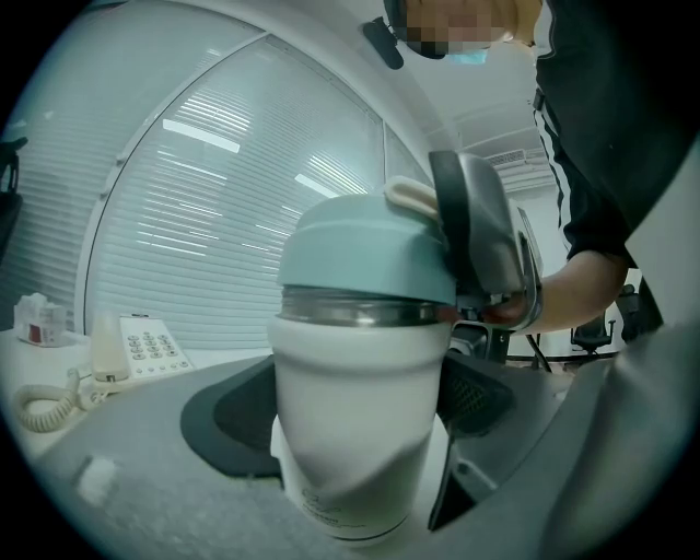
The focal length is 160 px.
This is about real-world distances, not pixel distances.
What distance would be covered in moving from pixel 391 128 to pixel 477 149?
7.167 feet

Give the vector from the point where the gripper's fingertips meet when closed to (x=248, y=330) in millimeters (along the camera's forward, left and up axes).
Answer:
(316, 312, -98)

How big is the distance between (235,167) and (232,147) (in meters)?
0.083

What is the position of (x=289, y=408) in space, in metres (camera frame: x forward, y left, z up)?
(0.068, 0.032, -0.066)

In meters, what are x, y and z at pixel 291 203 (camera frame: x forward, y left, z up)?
(0.540, 0.218, 0.270)

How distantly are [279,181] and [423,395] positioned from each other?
664 mm

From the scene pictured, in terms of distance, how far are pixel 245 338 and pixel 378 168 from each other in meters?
1.139

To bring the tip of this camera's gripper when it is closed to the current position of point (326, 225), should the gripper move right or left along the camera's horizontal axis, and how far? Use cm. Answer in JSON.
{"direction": "left", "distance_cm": 1.8}

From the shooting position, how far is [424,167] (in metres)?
1.639

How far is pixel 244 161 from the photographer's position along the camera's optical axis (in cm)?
41.3

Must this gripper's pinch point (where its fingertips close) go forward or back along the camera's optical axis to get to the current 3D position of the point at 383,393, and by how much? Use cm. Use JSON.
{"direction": "back", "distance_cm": 5.3}

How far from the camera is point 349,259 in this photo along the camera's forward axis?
0.057 m

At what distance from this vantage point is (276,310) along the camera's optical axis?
49.0 cm

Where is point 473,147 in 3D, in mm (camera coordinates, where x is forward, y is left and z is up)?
(1806, -1871, 2060)

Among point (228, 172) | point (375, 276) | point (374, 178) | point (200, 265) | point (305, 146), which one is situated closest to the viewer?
point (375, 276)

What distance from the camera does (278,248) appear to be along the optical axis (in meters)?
0.504

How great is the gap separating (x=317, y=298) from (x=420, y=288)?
0.040 meters

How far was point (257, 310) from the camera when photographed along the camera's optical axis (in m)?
0.450

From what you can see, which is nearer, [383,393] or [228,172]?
[383,393]

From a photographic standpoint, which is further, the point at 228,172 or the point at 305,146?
the point at 305,146

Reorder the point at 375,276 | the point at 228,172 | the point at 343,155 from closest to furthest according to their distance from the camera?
the point at 375,276
the point at 228,172
the point at 343,155

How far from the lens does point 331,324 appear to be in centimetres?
6.0

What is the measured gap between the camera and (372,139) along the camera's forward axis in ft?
3.065

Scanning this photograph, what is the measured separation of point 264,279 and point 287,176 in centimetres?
38.3

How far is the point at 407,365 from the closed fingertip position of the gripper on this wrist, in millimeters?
57

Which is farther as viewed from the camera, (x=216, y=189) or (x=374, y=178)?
(x=374, y=178)

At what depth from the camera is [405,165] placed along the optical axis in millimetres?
1272
